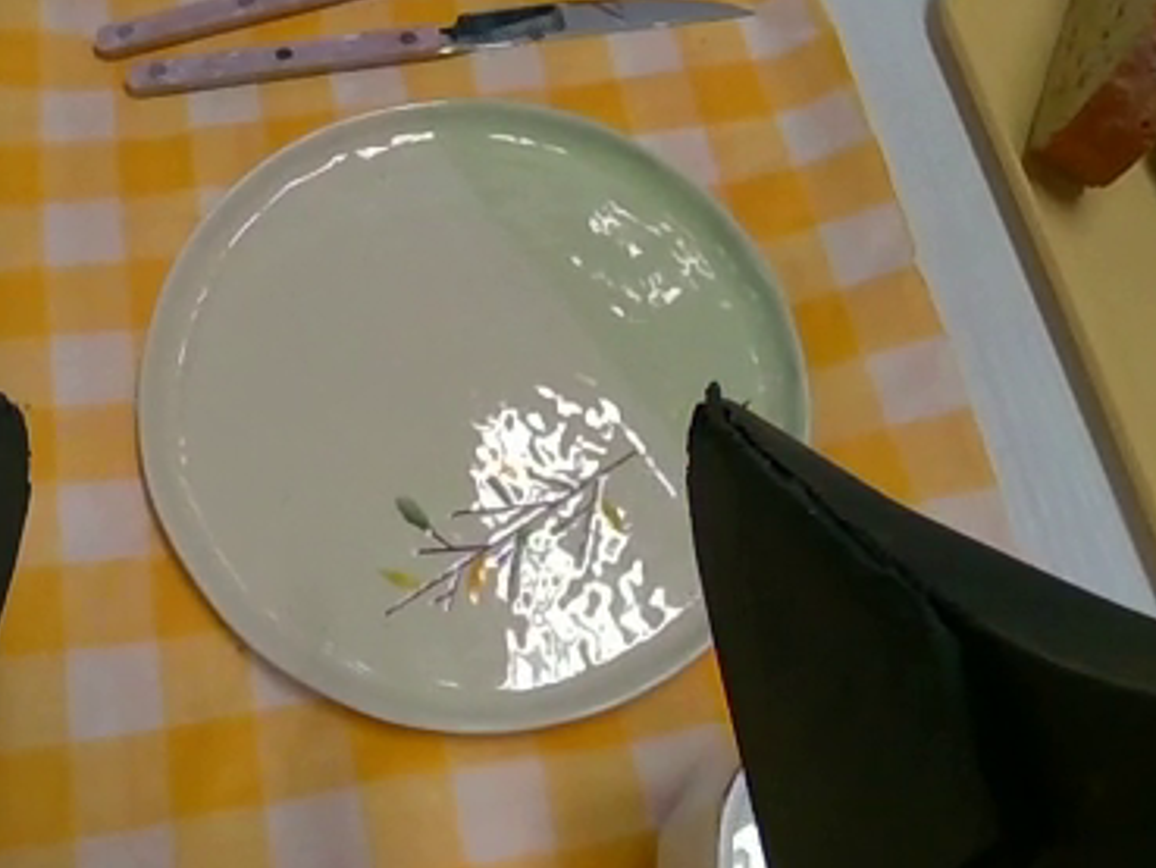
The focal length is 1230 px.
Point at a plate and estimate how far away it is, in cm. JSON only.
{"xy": [446, 333], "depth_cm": 40.0}
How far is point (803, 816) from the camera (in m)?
0.107
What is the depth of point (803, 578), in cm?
10.7
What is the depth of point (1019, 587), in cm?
8.9
